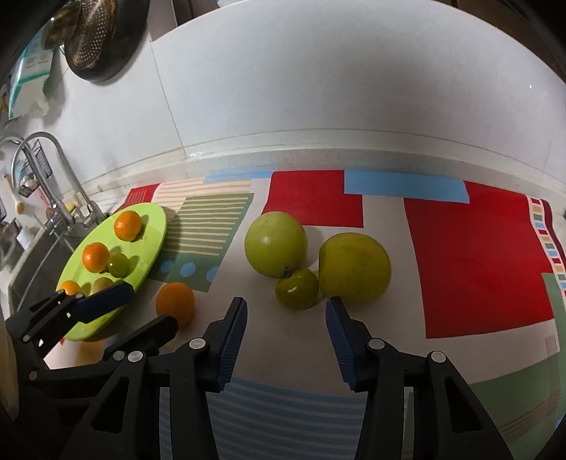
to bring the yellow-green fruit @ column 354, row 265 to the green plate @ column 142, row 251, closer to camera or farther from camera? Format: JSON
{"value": "farther"}
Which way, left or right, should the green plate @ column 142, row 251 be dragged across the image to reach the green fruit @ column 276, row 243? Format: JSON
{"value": "right"}
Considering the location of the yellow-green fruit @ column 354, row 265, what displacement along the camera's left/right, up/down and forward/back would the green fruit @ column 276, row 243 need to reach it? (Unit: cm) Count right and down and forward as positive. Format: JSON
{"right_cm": 4.6, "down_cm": 1.3, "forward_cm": -3.0}
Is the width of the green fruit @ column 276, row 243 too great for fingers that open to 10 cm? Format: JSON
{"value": false}
